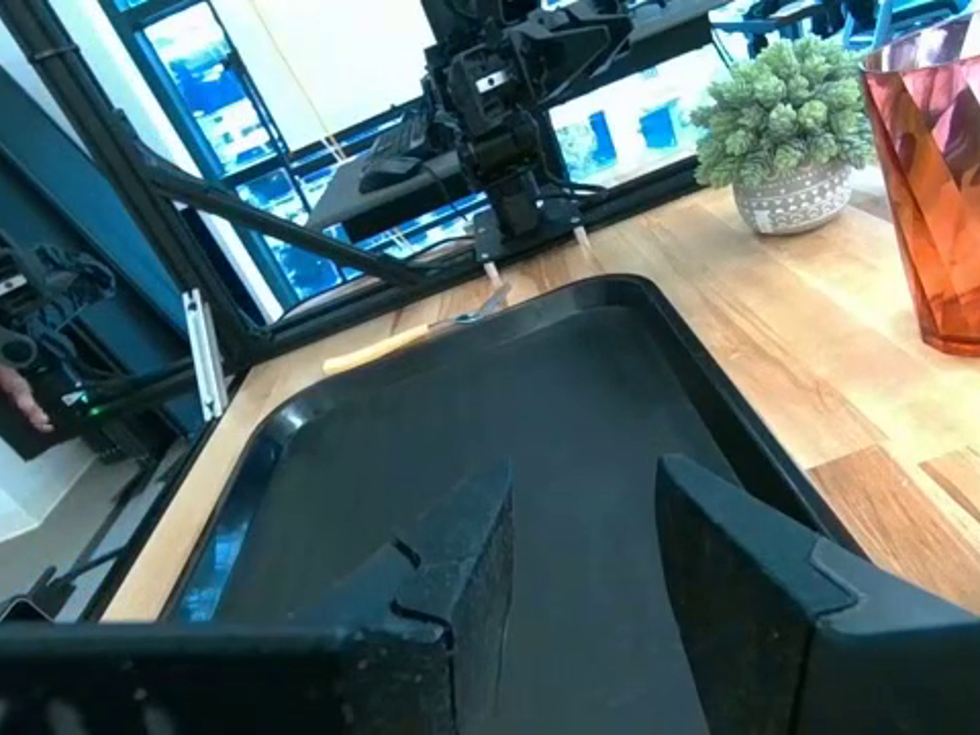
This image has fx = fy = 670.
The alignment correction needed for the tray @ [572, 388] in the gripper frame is 2cm to the right and 12cm down.
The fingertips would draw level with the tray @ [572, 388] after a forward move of 34cm.
